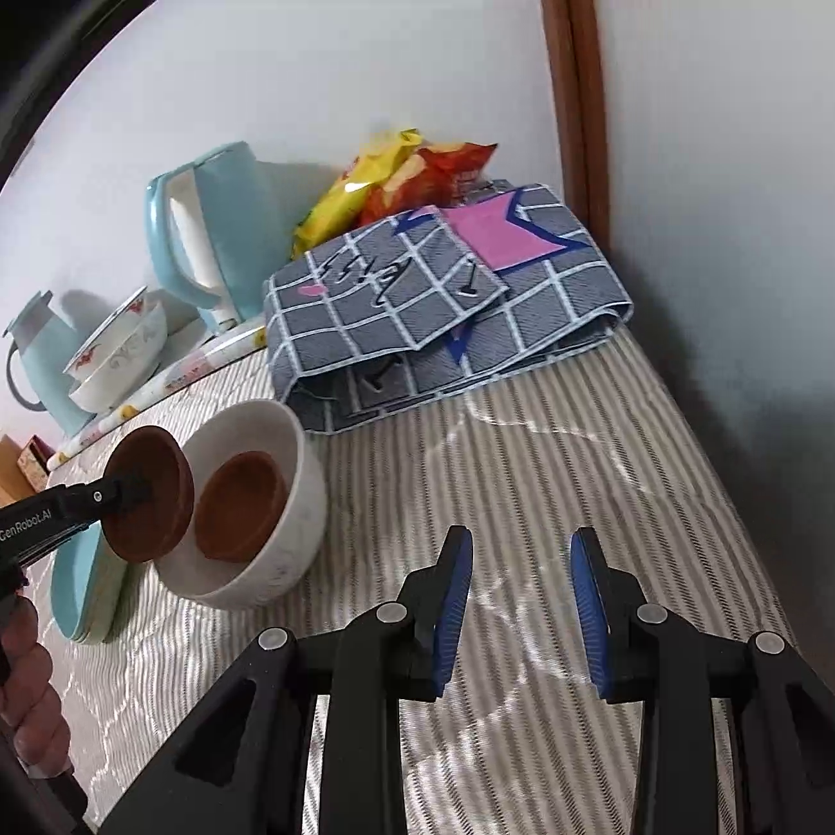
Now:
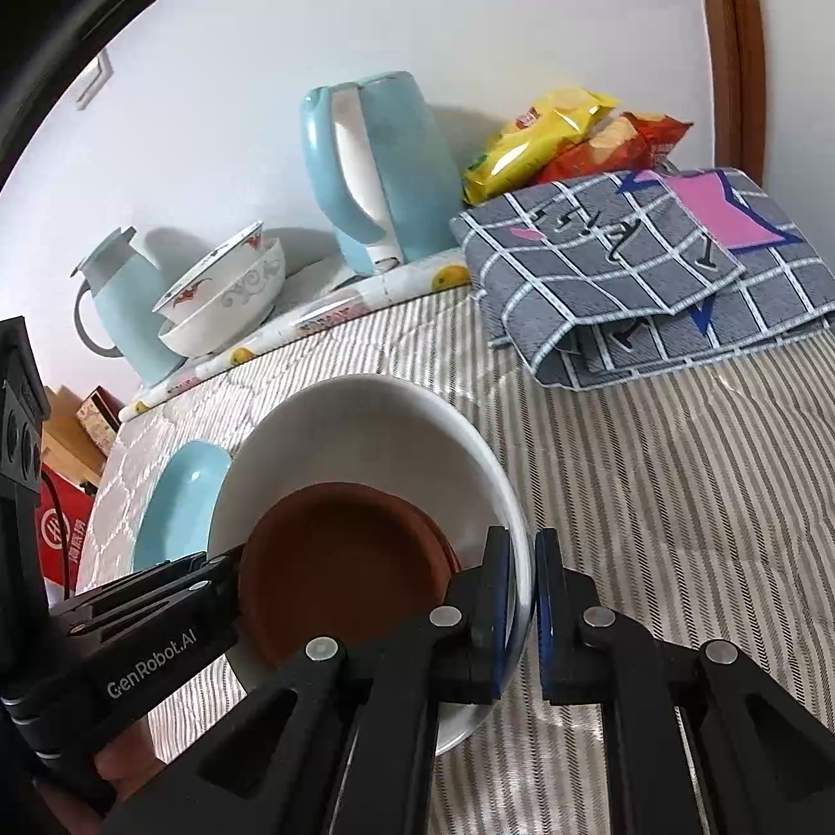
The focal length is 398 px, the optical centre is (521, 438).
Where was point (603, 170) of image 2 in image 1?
[389, 214]
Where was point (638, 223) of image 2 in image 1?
[409, 261]
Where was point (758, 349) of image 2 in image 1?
[521, 370]
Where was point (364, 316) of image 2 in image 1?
[211, 374]
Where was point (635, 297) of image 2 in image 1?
[381, 339]
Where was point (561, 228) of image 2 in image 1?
[341, 279]
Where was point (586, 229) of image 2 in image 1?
[362, 276]
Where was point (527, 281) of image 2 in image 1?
[283, 340]
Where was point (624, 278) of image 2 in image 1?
[380, 321]
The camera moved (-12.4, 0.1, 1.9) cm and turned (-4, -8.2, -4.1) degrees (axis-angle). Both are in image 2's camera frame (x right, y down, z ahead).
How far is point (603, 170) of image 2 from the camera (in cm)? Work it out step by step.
Match in image 1: (389, 214)
Lens distortion: too large to triangulate
Depth by eye ≈ 26.9 cm
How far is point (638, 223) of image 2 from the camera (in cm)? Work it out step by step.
Match in image 1: (409, 261)
Lens distortion: too large to triangulate
Depth by eye ≈ 25.9 cm
